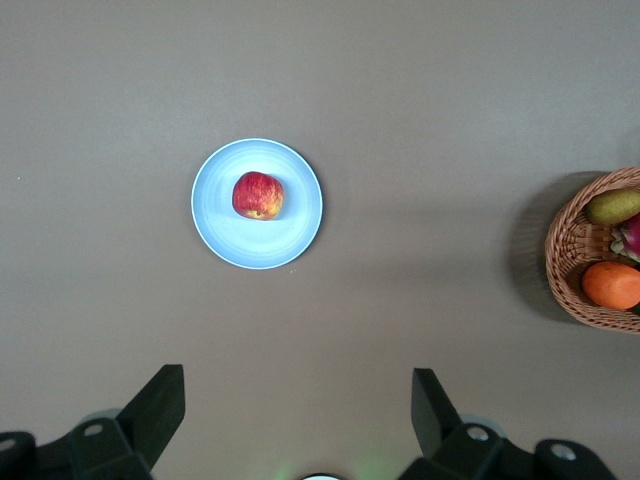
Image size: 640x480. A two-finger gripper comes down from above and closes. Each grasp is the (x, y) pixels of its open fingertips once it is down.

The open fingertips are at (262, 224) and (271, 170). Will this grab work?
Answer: Yes

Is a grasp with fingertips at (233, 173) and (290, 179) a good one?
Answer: No

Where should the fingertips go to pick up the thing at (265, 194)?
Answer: [[245, 166], [271, 225]]

